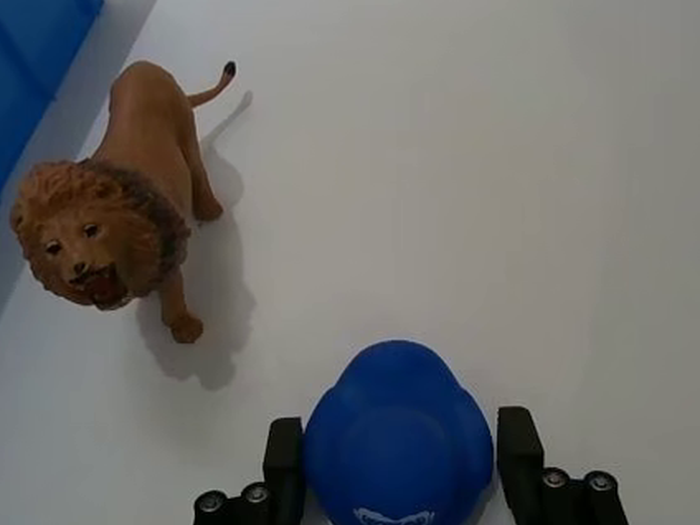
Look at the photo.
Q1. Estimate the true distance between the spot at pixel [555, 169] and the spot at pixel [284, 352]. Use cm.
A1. 10.8 cm

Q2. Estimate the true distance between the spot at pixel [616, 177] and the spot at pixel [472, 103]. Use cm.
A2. 5.7 cm

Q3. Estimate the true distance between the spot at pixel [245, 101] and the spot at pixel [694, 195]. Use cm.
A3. 15.8 cm

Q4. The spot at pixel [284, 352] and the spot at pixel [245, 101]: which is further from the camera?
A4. The spot at pixel [245, 101]

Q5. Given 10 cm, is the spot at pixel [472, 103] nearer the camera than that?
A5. No

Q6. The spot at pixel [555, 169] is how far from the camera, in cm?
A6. 21.5 cm

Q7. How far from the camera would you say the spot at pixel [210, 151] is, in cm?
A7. 22.8 cm

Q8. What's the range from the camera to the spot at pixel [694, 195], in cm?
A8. 20.6 cm

